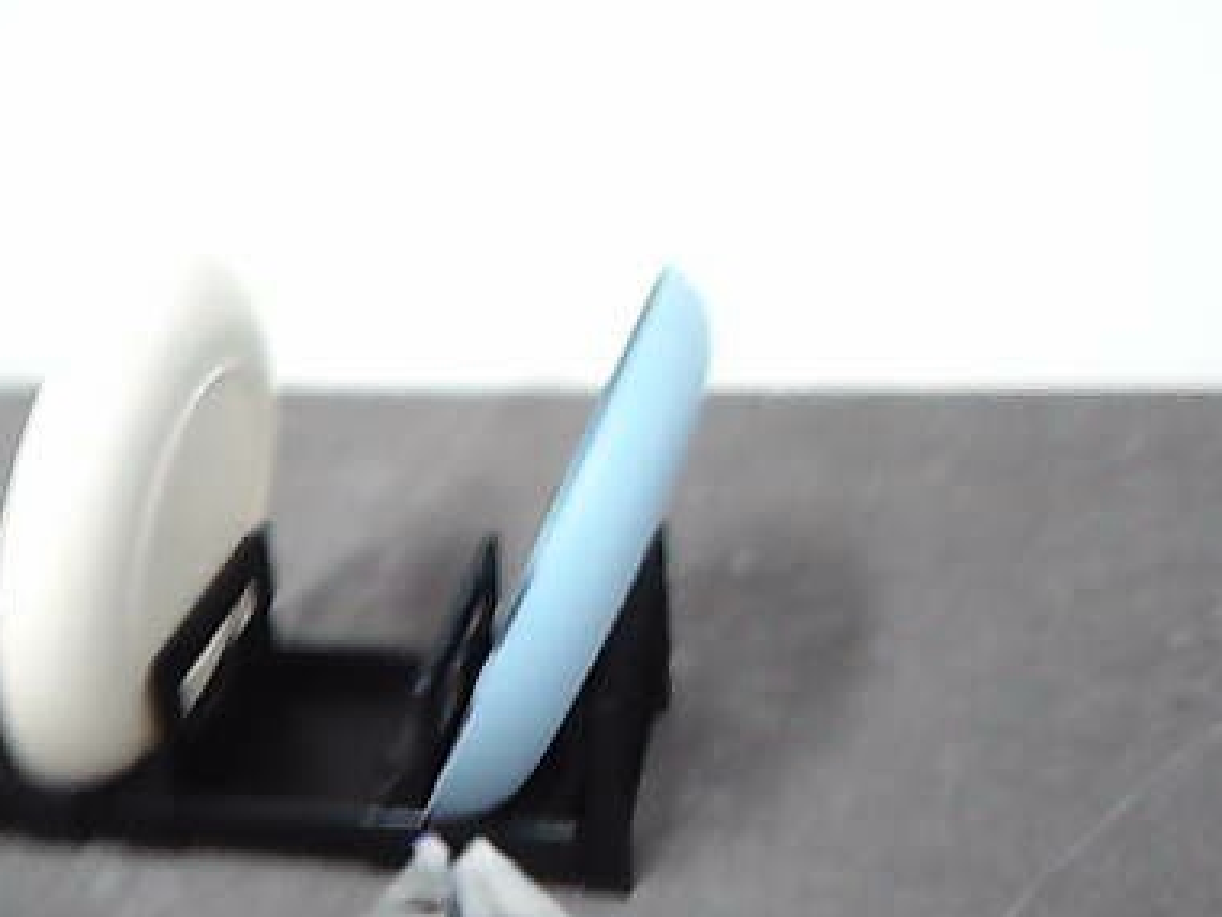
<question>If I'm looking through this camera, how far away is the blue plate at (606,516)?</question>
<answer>39.9 cm</answer>
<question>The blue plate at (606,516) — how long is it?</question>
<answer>17.5 cm</answer>
